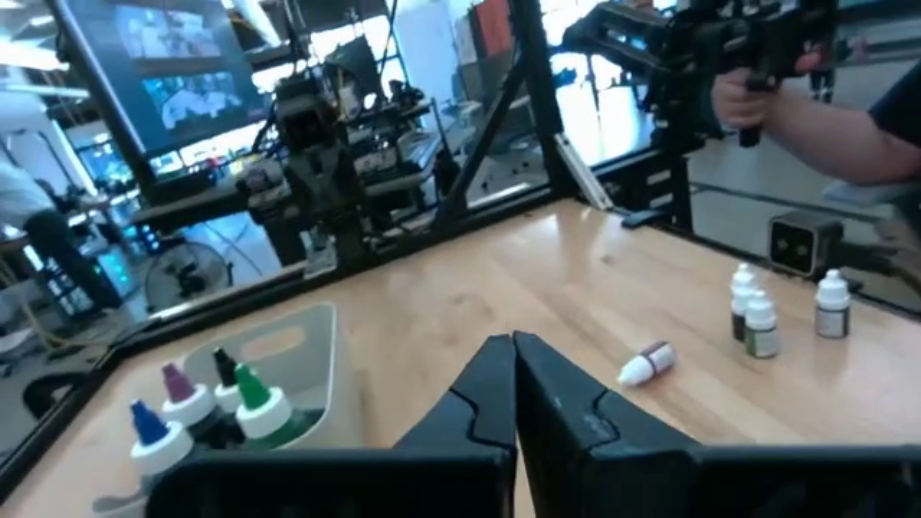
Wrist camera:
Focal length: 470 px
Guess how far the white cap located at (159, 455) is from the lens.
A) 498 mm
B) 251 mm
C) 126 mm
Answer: B
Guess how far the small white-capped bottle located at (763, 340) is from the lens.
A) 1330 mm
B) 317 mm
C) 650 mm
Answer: B
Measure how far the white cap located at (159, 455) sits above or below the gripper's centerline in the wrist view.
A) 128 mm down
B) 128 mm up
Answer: A
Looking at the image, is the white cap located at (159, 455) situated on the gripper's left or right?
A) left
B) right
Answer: A
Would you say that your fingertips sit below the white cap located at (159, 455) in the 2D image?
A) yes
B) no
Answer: B
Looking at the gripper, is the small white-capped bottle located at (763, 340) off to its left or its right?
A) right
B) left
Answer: A
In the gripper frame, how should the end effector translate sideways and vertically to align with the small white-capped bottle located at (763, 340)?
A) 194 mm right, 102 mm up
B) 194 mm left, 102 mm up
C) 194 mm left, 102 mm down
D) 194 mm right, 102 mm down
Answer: D
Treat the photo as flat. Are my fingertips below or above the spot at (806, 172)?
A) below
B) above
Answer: A
